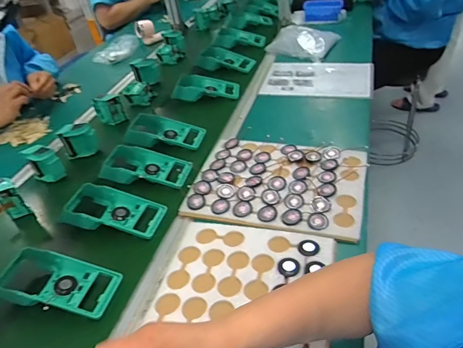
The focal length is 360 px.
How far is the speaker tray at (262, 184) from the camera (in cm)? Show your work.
Edge pixels: (193, 182), (364, 208)
Physical size ≈ 33.4 cm
Apparent size = √((364 - 193)² + (208 - 182)²) = 173 px
Distance from the camera = focal length · physical size / apparent size = 360 · 33.4 / 173 = 69.5 cm
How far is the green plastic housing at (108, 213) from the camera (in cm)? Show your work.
Edge pixels: (69, 199), (158, 227)
Physical size ≈ 17.6 cm
Apparent size = √((158 - 69)² + (227 - 199)²) = 93 px
Distance from the camera = focal length · physical size / apparent size = 360 · 17.6 / 93 = 68.1 cm
